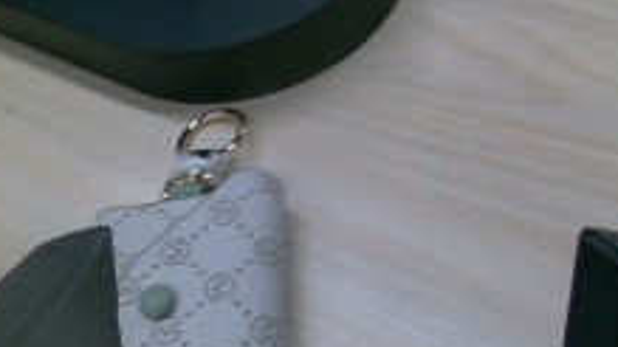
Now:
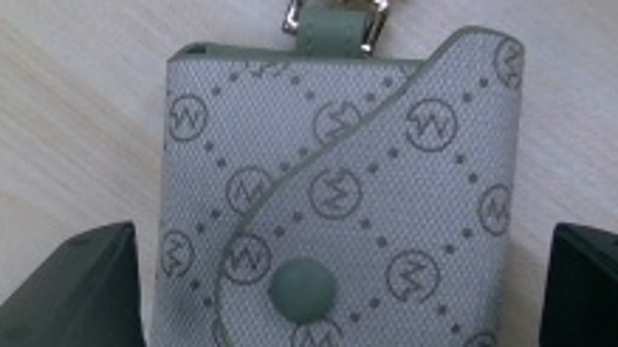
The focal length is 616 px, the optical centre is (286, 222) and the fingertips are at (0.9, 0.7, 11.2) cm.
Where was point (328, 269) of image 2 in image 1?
[172, 289]
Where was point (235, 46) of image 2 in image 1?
[135, 210]
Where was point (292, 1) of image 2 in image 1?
[166, 186]
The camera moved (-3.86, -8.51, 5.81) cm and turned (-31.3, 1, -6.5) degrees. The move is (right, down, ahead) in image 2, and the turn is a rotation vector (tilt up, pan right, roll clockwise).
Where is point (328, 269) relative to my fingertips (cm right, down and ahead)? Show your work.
Match in image 1: (172, 289)
Lens distortion: small
Without the rotation = (172, 289) rotated by (31.3, -1, 6.5) degrees = (161, -83)
Shift in y = -83 − 269 = -352 px
Pixels from centre = -83 − 222 = -305 px
Depth = (focal length × move down − pixels from centre × move ahead) / shift = (616 × (-8.51) − (-305) × 5.81) / (-352) = (-5242.16 − (-1772.05)) / (-352) = -3470.11 / (-352) = 9.9 cm
Right of the camera = (x − centre x) × depth / focal length = (328 − 286) × 9.9 / 616 = 0.7 cm
Down from the camera = (y − centre y) × depth / focal length = (269 − 222) × 9.9 / 616 = 0.8 cm
From the fingertips = (right, down, depth) − fingertips = (0.7, 0.8, 9.9) − (0.9, 0.7, 11.2) = (-0.2, 0.1, -1.3) cm
Between the fingers? yes
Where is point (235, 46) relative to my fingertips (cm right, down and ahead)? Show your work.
Match in image 1: (135, 210)
Lens distortion: small
Without the rotation = (135, 210) rotated by (31.3, -1, 6.5) degrees = (118, -193)
Shift in y = -193 − 46 = -239 px
Pixels from centre = -193 − 222 = -415 px
Depth = (focal length × move down − pixels from centre × move ahead) / shift = (616 × (-8.51) − (-415) × 5.81) / (-239) = (-5242.16 − (-2411.15)) / (-239) = -2831.01 / (-239) = 11.8 cm
Right of the camera = (x − centre x) × depth / focal length = (235 − 286) × 11.8 / 616 = -1.0 cm
Down from the camera = (y − centre y) × depth / focal length = (46 − 222) × 11.8 / 616 = -3.4 cm
From the fingertips = (right, down, depth) − fingertips = (-1.0, -3.4, 11.8) − (0.9, 0.7, 11.2) = (-1.9, -4.1, 0.6) cm
Between the fingers? no
